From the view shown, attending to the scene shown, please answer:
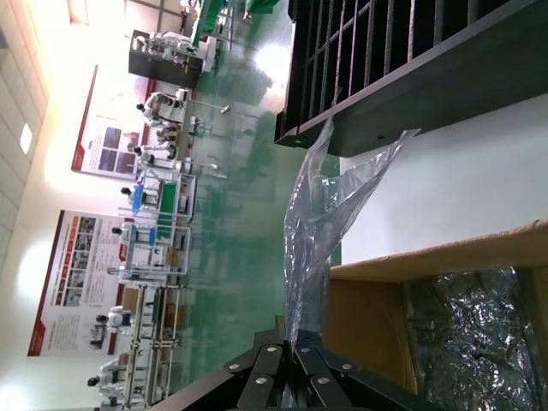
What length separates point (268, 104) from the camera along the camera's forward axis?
148.92 inches

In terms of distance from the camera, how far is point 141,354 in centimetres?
602.2

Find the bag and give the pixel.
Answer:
(322, 222)

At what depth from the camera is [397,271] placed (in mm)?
388

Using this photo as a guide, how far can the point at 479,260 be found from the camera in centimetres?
30.8

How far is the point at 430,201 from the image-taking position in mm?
466

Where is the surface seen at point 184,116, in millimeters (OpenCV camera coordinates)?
(-1227, -1236, 4722)

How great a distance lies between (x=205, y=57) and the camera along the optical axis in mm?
6591

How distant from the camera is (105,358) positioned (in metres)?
6.713

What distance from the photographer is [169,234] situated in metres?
6.723

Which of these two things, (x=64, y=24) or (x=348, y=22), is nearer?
(x=348, y=22)

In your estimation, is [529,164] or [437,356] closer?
[529,164]

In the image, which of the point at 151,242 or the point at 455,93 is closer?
the point at 455,93

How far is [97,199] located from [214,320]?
442.7 cm

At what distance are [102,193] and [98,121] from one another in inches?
64.83

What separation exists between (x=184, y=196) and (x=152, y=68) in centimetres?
294.5

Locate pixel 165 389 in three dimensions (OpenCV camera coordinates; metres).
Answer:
(-1.907, 3.333, 5.991)

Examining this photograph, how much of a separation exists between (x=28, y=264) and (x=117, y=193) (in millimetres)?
2154
